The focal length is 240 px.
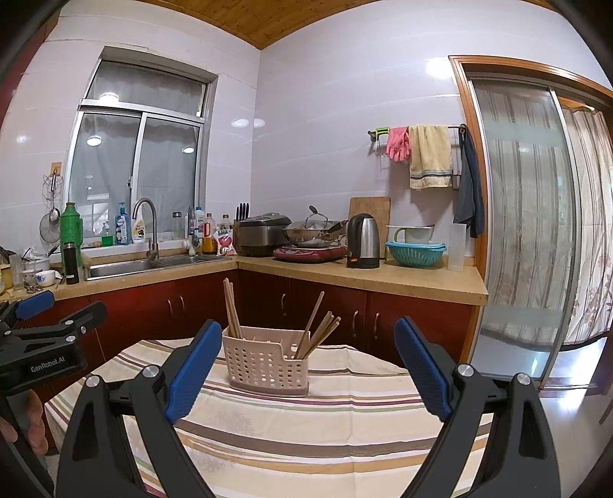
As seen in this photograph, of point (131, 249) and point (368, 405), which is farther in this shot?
point (131, 249)

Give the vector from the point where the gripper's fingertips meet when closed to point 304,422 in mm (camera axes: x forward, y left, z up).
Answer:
(254, 7, -288)

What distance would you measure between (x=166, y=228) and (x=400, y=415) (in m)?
1.793

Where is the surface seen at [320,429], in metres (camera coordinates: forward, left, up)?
(0.362, -0.026, -0.327)

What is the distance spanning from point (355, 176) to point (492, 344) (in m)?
1.492

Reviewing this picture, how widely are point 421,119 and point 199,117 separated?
1732 millimetres

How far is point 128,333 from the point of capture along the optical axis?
2.421ft

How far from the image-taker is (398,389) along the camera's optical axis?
470 millimetres

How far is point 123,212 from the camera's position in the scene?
1.134m

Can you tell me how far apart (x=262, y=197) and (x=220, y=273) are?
957 mm

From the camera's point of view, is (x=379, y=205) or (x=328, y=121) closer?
(x=379, y=205)

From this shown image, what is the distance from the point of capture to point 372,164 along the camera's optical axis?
1.318 m

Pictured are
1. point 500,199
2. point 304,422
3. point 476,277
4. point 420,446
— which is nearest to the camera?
point 420,446

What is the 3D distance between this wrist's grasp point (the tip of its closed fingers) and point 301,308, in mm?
890

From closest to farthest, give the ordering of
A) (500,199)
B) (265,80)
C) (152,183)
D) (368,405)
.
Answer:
(368,405) < (500,199) < (152,183) < (265,80)

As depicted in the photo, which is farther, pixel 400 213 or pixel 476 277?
pixel 400 213

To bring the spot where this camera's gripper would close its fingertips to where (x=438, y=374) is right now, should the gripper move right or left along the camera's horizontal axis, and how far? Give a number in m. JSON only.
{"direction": "right", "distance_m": 0.050}

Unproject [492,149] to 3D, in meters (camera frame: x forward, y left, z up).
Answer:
(1.036, -1.197, 0.706)

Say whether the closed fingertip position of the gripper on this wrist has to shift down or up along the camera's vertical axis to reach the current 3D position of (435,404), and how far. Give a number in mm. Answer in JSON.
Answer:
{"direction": "down", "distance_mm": 18}

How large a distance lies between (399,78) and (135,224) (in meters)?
1.972

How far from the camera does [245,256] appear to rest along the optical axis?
1.368m

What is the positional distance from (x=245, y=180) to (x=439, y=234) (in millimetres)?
1579

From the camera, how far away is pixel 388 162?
125.7 cm

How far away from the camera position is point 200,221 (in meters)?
1.493

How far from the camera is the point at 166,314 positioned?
0.896 meters

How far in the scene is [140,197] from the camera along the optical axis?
1.339 meters

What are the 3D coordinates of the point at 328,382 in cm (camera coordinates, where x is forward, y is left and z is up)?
(51.9, -5.1, -30.3)
